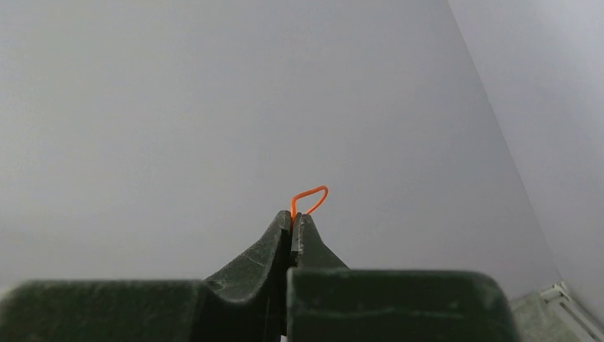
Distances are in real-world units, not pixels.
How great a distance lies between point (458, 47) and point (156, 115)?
0.556 metres

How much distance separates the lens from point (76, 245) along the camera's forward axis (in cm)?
74.5

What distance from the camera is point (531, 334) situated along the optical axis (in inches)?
27.11

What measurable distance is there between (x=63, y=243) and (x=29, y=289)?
0.863 m

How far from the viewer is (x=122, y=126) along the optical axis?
66.6 cm

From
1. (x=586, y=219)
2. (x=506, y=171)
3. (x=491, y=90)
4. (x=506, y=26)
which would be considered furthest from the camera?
(x=506, y=171)

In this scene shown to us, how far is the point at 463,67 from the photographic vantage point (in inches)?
24.81

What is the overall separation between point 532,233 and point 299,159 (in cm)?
51.0

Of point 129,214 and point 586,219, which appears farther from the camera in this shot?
point 129,214

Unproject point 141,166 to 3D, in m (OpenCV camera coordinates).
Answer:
(-0.307, -0.009, 0.690)

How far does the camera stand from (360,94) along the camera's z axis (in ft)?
2.118

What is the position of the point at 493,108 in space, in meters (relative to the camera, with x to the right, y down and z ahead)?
(0.357, -0.116, 0.656)

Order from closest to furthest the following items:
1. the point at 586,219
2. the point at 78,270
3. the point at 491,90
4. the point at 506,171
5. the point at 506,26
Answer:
1. the point at 506,26
2. the point at 586,219
3. the point at 491,90
4. the point at 506,171
5. the point at 78,270

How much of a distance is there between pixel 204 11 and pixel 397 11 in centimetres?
32.6

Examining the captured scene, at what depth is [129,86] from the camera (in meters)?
0.644

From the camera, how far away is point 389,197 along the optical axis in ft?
2.330

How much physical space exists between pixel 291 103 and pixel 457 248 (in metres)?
0.458

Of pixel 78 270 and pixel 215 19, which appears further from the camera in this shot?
pixel 78 270

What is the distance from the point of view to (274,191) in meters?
0.704

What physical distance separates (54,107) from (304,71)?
1.513 ft

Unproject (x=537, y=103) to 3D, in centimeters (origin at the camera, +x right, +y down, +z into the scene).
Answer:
(34.2, -9.7, 50.7)

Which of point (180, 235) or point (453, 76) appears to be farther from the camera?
point (180, 235)

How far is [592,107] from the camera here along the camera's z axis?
1.321 feet
